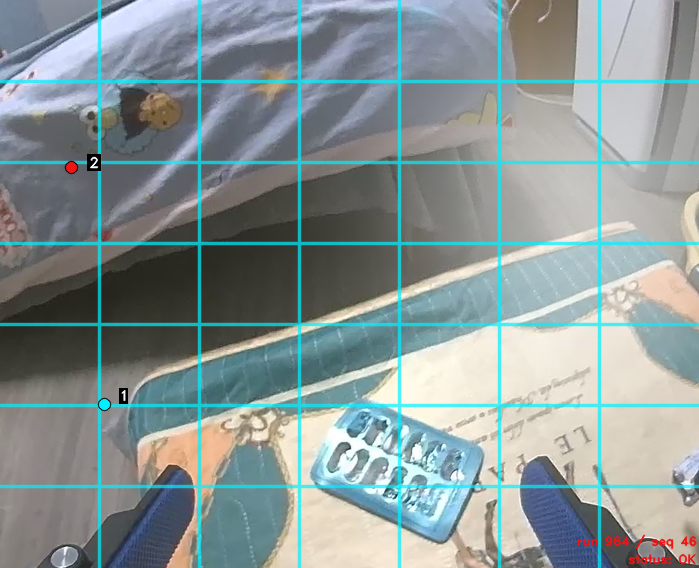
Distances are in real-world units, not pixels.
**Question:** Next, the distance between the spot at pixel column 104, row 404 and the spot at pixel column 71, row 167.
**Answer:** 15.5 inches

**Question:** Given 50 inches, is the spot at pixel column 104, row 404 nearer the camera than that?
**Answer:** yep

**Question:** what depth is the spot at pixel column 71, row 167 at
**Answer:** 19.5 inches

